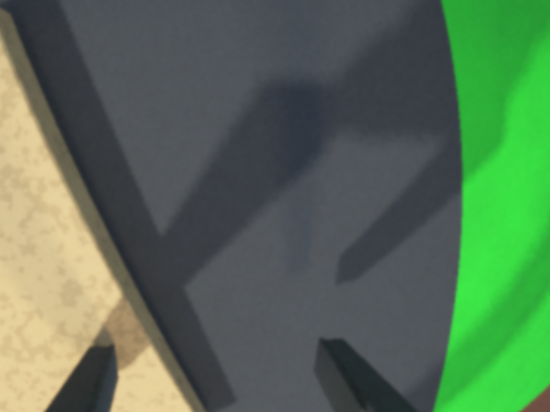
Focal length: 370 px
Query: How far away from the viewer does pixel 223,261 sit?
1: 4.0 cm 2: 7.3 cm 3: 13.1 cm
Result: 3
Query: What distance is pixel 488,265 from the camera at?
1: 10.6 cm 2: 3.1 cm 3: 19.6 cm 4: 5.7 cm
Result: 3
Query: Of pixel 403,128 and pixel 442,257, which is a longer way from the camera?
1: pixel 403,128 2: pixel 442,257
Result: 2
